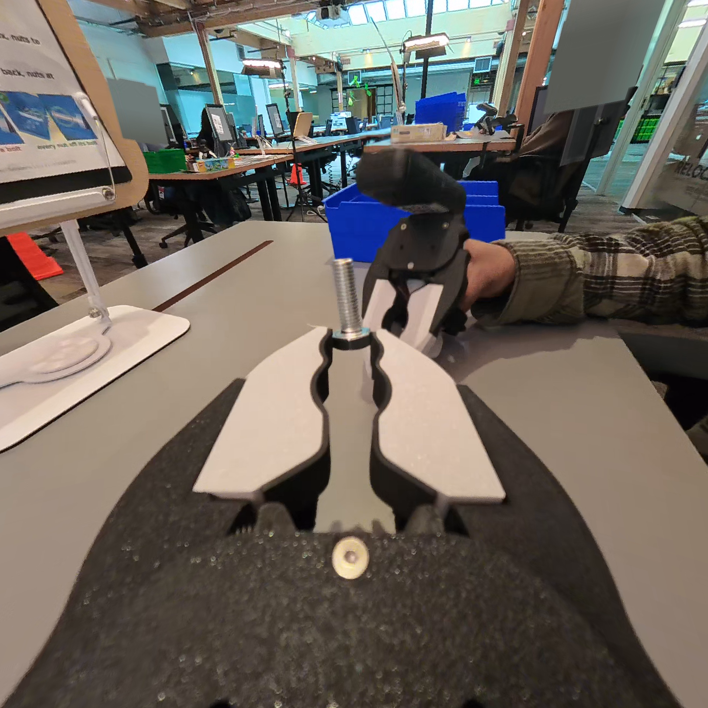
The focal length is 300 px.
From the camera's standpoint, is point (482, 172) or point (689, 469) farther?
point (482, 172)

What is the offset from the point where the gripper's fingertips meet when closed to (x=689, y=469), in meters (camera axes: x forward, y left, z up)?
(0.066, -0.237, -0.091)

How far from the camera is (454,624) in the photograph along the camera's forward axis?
4.3 cm

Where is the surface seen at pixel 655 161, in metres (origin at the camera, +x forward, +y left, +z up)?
(3.019, -3.067, 1.954)

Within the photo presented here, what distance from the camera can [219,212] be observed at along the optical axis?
277.2 cm

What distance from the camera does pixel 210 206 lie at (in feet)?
8.353

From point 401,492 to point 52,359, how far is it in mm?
430

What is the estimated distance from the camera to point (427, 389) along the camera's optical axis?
0.302 ft

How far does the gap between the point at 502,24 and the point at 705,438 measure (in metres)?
7.570

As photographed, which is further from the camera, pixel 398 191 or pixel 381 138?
pixel 381 138

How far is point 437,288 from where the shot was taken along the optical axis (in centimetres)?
24.5

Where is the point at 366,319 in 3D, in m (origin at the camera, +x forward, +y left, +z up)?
(0.278, -0.012, 0.033)

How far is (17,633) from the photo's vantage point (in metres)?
0.155

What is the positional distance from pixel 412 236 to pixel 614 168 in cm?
552.8

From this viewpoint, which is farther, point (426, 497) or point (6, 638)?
point (6, 638)

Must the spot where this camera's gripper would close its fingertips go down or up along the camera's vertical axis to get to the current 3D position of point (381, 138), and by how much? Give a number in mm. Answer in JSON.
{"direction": "up", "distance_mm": 3509}

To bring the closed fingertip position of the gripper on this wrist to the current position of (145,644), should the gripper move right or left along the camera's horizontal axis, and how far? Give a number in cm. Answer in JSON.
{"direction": "left", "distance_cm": 2.7}

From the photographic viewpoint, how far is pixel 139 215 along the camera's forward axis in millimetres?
4307

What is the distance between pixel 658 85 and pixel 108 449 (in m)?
6.235

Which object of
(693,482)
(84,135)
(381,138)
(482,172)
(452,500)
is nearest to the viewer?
(452,500)

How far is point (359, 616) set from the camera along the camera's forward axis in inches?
1.70

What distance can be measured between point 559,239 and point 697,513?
0.884 ft

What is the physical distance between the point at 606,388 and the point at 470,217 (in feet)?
0.934

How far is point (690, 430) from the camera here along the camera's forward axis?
0.994ft

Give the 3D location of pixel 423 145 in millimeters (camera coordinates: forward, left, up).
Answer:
(1519, -357, 1068)

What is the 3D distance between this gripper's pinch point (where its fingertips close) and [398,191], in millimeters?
116

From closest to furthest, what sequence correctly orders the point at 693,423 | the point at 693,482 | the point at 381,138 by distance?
the point at 693,482 < the point at 693,423 < the point at 381,138
